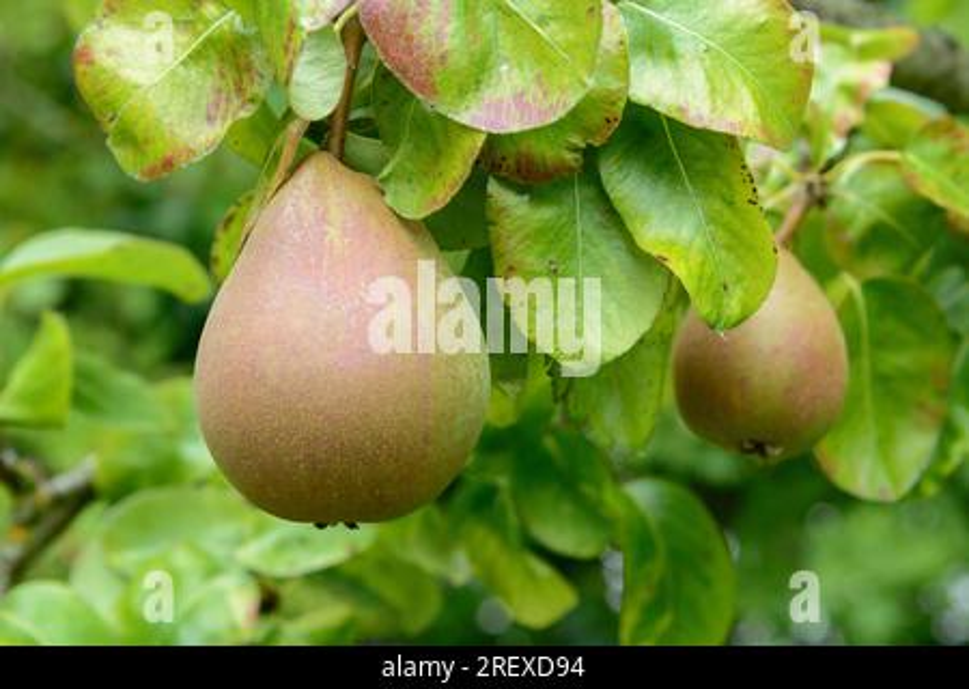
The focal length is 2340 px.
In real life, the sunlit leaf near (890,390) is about 7.0cm long.
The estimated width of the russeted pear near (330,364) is 6.7cm.
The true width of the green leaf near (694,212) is 3.3cm.
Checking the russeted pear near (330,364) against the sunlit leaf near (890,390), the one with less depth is the russeted pear.
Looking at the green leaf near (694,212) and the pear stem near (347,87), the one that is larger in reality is the green leaf.
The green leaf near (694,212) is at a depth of 58.4cm.
